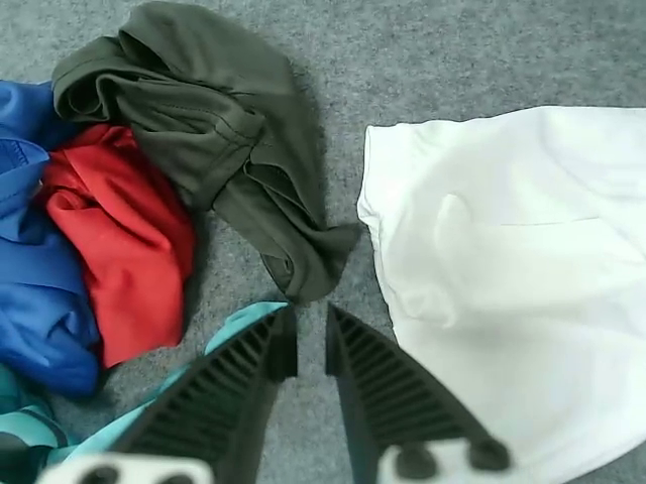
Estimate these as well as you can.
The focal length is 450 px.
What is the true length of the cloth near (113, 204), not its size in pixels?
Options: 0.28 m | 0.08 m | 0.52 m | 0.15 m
0.15 m
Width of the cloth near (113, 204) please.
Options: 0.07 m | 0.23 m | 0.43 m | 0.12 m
0.07 m
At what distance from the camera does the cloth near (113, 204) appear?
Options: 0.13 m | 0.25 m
0.25 m
